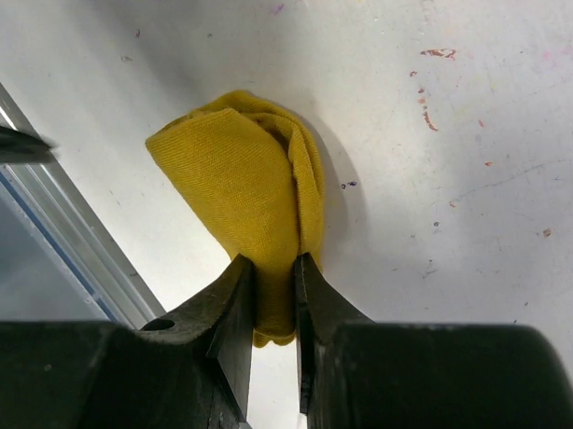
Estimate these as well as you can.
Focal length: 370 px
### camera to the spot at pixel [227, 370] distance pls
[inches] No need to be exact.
Around 3 inches.

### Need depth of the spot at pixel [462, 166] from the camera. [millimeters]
The spot at pixel [462, 166] sits about 111 millimeters away.

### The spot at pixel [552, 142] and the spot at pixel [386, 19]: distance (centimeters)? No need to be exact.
It's about 6 centimeters.

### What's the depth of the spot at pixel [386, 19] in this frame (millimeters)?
Maybe 100 millimeters.

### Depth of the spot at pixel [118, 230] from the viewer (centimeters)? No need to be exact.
24 centimeters from the camera.

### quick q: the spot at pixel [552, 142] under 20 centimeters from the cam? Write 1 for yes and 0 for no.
1

